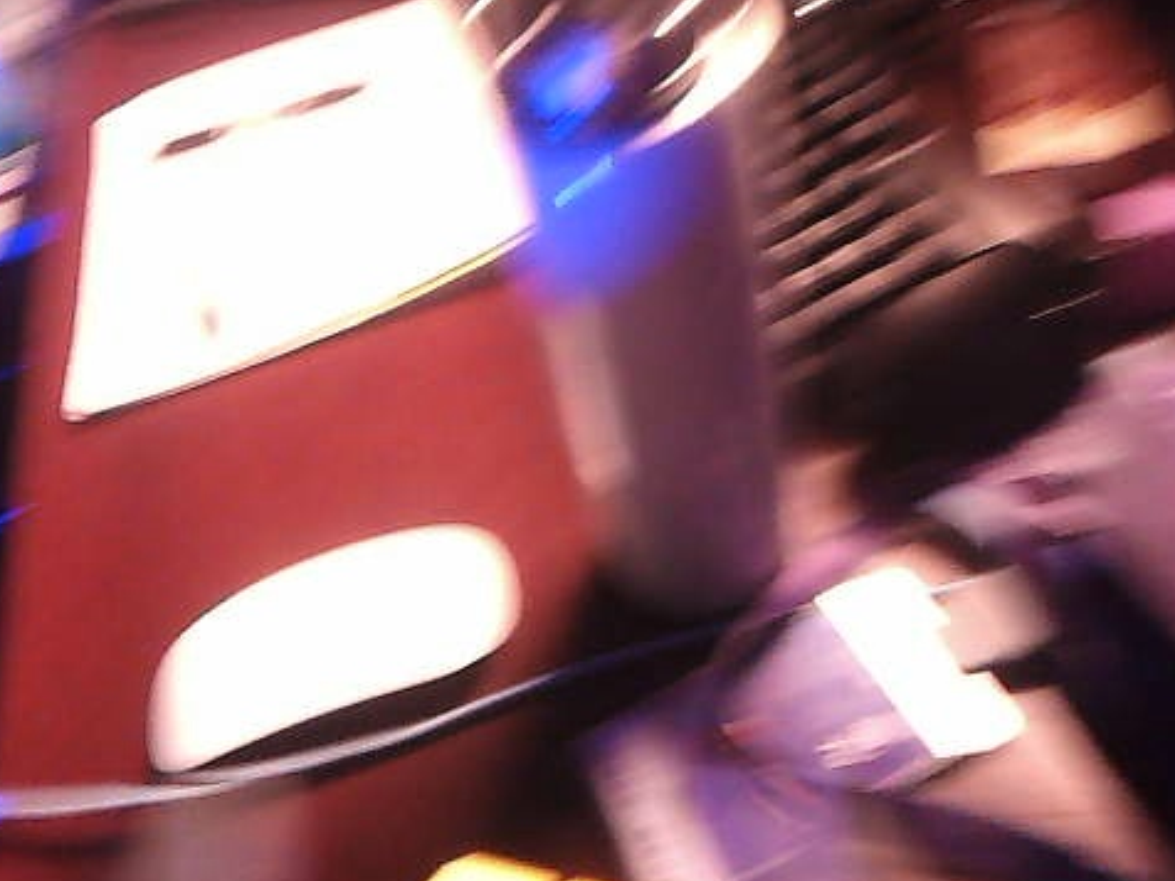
**Question:** Depth estimate for the white mouse @ (383, 615), please. Tell me briefly.
**Answer:** 14.6 in, roughly.

**Question:** What's the biggest dimension of the white mouse @ (383, 615)? Tell me briefly.
**Answer:** That's around 5.0 in.

